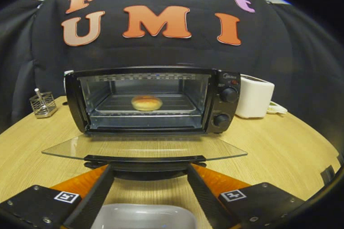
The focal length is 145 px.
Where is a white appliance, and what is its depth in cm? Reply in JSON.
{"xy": [255, 96], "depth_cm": 36.5}
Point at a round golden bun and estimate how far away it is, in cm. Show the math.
Position in the image: (147, 103)
Edges: (131, 103), (162, 103)
Apparent size = 162 − 131 = 31 px
True size ≈ 6.9 cm
Distance = focal length × true size ÷ apparent size = 145 × 6.9 ÷ 31 = 32.3 cm
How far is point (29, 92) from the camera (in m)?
0.778
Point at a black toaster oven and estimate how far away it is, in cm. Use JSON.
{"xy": [225, 81], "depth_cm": 24.2}
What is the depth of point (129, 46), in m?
0.770
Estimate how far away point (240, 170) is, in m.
0.211
